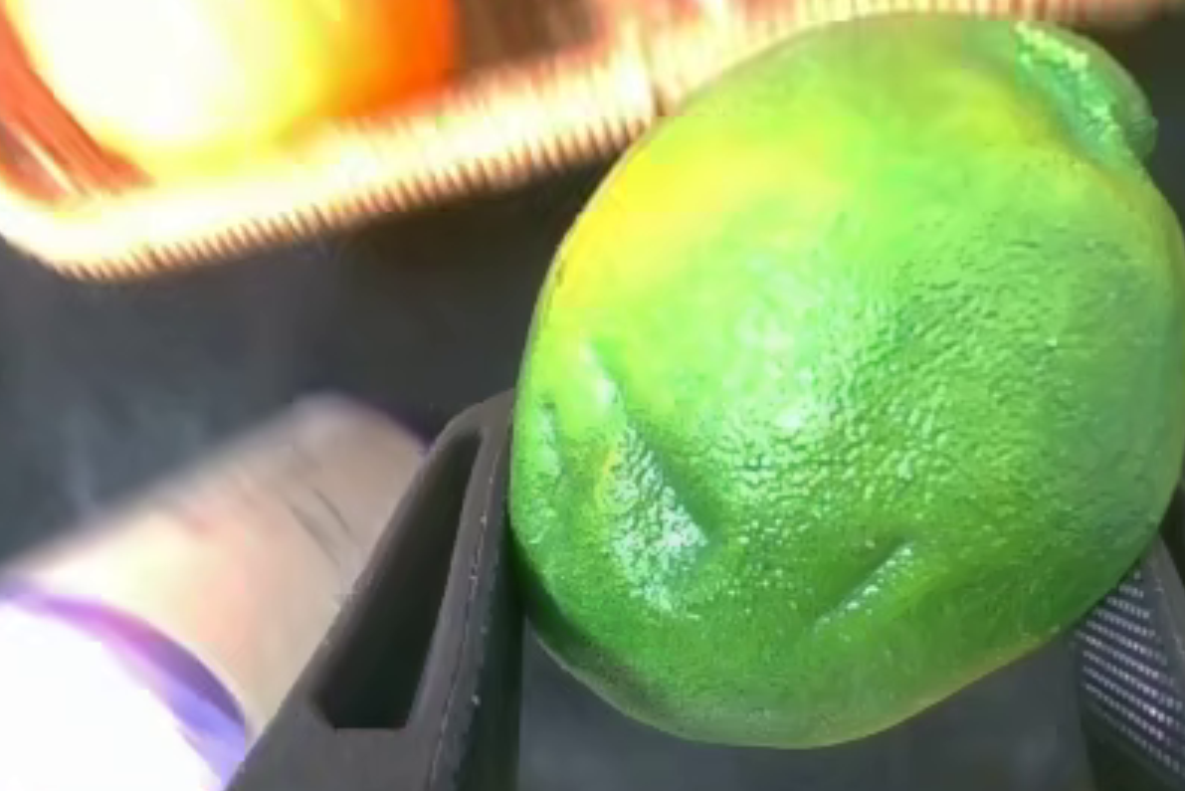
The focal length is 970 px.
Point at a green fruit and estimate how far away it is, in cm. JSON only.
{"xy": [858, 389], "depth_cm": 8.1}
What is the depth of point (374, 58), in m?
0.168
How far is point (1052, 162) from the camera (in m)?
0.083
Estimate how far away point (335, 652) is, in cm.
9.4
